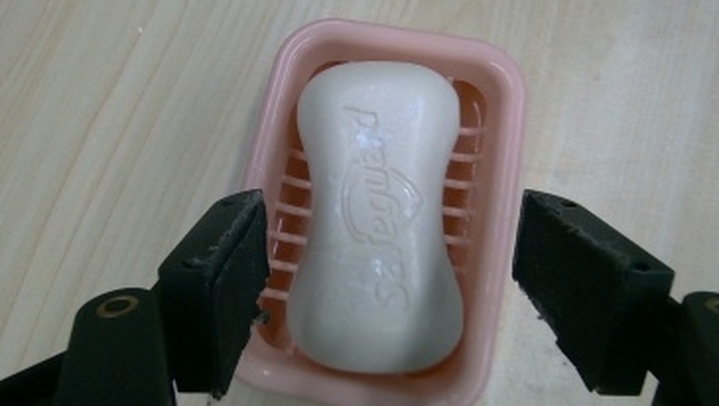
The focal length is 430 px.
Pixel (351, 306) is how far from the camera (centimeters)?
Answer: 11.6 cm
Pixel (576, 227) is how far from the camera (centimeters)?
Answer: 8.1 cm
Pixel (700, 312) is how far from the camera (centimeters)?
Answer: 6.5 cm
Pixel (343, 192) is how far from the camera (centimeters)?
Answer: 12.0 cm
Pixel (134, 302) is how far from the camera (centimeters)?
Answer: 6.8 cm
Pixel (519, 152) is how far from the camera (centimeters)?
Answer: 13.6 cm
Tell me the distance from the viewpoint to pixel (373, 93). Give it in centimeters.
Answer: 12.4 cm
